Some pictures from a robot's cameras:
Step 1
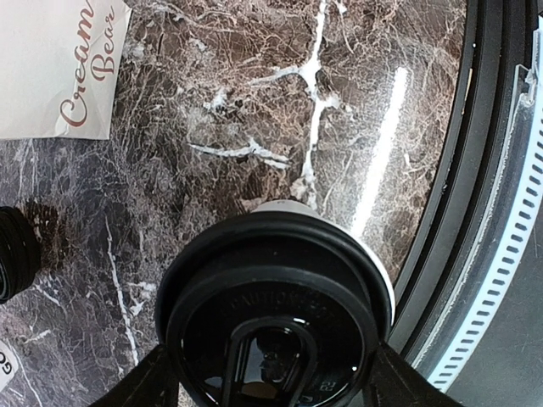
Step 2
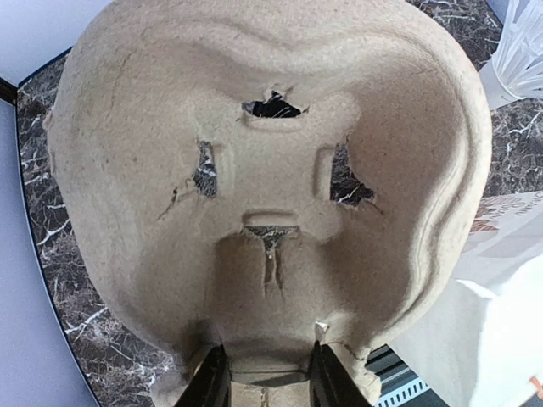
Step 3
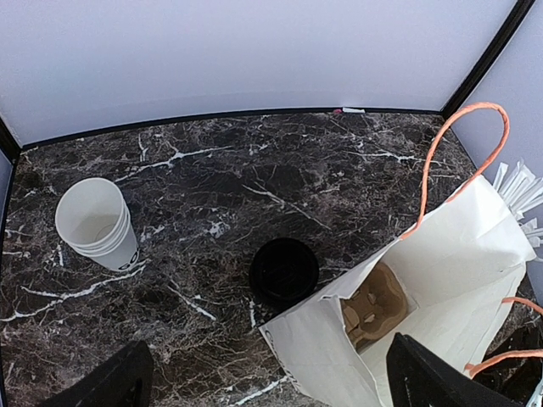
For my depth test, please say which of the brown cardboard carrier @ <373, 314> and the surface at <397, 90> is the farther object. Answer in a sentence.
The surface at <397, 90>, it's more distant.
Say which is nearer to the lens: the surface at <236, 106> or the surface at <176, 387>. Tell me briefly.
The surface at <176, 387>, by the look of it.
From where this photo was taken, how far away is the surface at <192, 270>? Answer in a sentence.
That's 41.8 cm.
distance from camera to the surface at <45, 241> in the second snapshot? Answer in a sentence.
I'd estimate 40.6 cm.
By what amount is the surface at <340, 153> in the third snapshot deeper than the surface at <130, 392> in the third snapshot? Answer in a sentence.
I'd say 50.2 cm.
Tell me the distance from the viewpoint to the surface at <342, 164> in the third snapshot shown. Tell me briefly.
Depth: 56.7 cm.
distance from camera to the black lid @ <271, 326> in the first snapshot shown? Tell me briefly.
Approximately 8.0 cm.
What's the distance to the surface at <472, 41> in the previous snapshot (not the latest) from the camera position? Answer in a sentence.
It's 43.6 cm away.
